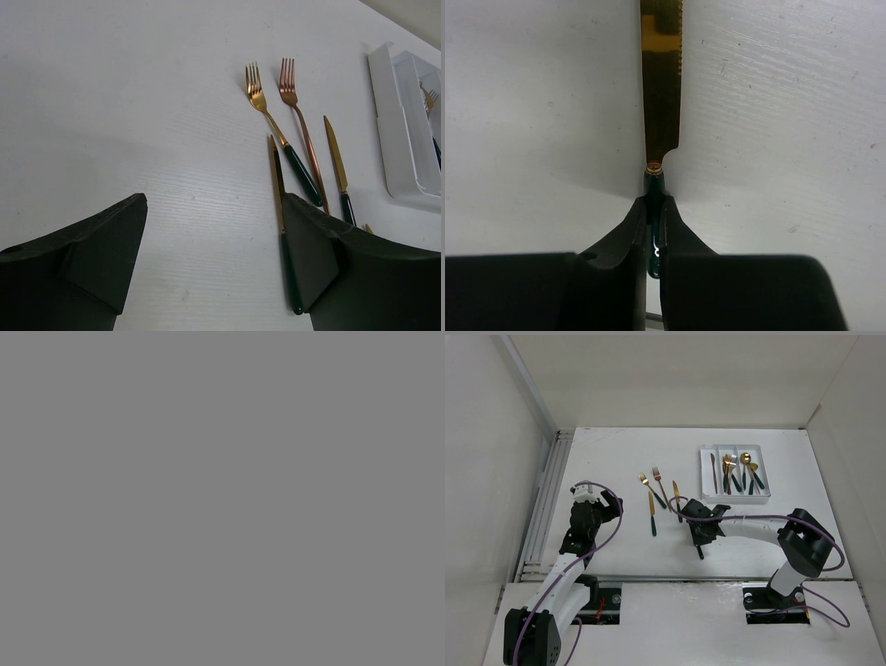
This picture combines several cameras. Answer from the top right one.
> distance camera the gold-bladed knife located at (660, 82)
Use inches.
4.6 in
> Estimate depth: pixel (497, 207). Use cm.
16.4 cm
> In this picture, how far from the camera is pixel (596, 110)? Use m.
0.127 m
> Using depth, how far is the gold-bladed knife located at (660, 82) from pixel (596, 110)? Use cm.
3.4 cm
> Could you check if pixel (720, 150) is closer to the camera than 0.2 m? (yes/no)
yes
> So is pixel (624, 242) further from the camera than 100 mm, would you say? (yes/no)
no
